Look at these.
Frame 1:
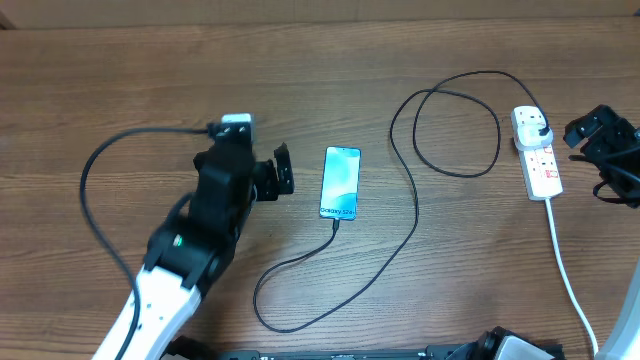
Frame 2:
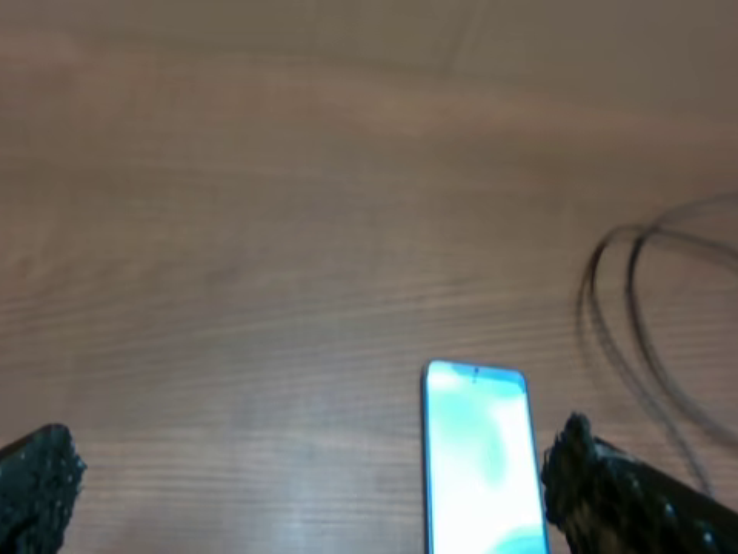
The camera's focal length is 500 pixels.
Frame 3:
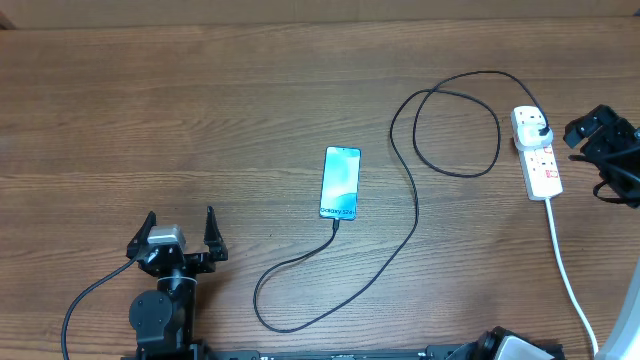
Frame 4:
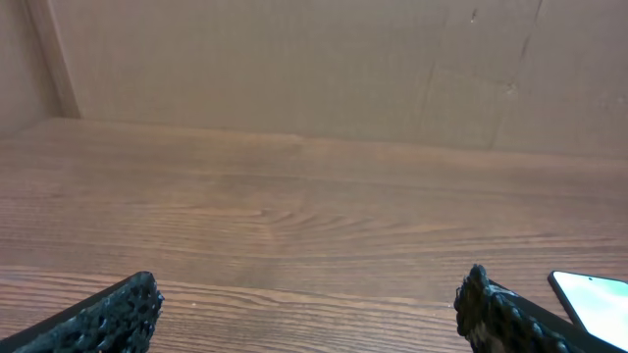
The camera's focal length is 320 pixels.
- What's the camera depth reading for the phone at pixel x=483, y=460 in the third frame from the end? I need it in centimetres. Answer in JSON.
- {"answer_cm": 33.1}
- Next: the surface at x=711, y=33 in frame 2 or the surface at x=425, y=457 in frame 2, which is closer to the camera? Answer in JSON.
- {"answer": "surface at x=425, y=457 in frame 2"}
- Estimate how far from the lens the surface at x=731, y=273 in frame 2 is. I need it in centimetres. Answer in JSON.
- {"answer_cm": 49.3}
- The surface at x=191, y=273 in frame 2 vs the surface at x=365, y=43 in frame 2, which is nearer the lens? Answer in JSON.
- {"answer": "surface at x=191, y=273 in frame 2"}
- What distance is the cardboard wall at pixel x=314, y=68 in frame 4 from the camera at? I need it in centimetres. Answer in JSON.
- {"answer_cm": 57.1}
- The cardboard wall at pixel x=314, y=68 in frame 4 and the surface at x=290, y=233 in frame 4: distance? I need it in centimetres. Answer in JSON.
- {"answer_cm": 32.9}
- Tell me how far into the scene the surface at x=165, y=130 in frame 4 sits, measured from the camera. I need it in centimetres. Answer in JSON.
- {"answer_cm": 61.2}
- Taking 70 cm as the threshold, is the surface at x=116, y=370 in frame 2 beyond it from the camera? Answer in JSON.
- {"answer": false}
